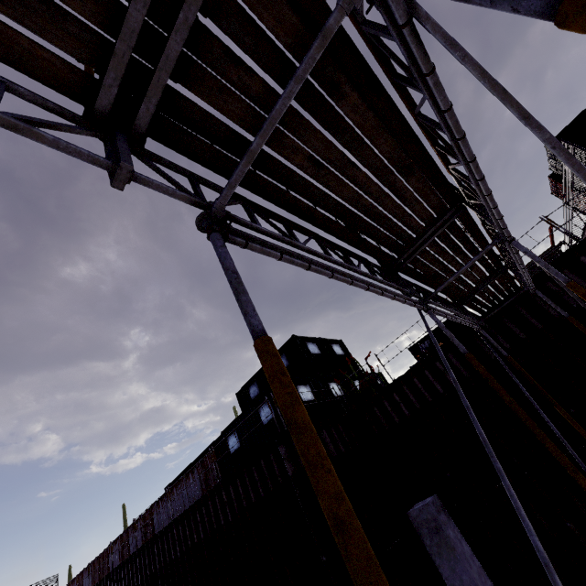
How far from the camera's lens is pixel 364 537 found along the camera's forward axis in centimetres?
96

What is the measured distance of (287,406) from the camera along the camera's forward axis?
1192 mm

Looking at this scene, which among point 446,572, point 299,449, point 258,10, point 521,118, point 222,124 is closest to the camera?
point 299,449

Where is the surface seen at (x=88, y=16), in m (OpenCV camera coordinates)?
(-1.03, -1.39, 1.48)

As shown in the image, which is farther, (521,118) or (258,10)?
(258,10)

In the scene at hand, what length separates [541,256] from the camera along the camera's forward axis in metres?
16.4

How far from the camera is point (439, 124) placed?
248cm

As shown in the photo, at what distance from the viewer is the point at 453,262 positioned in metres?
5.60

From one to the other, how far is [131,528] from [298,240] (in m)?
26.4

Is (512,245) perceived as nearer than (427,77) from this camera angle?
No

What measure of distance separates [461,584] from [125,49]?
939 cm

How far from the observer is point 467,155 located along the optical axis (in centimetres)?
240

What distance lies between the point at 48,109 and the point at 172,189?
0.72 meters

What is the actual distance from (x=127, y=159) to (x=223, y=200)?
551 millimetres

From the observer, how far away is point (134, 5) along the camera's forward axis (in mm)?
1477

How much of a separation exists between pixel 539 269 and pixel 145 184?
22.6 meters

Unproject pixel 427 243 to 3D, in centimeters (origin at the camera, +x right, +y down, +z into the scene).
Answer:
(206, -77, 449)

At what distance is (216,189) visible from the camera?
2334mm

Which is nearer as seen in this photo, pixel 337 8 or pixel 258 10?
pixel 337 8

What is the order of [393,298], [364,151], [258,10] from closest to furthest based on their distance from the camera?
[258,10], [364,151], [393,298]

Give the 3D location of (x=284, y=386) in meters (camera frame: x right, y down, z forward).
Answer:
(-0.04, 0.40, 1.23)

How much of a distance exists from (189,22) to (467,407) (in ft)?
11.8

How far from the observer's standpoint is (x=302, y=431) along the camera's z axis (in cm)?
113
